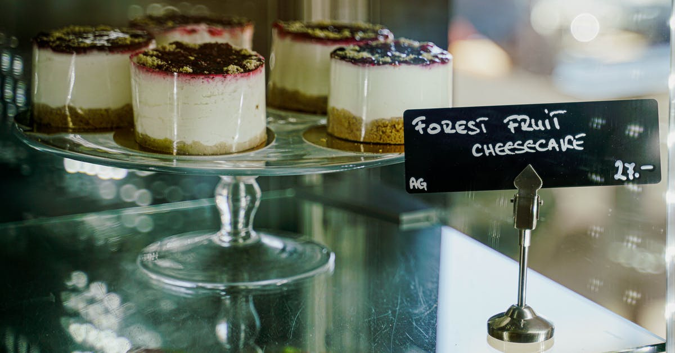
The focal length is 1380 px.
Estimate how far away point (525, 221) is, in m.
0.641
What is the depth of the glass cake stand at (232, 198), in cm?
72.7
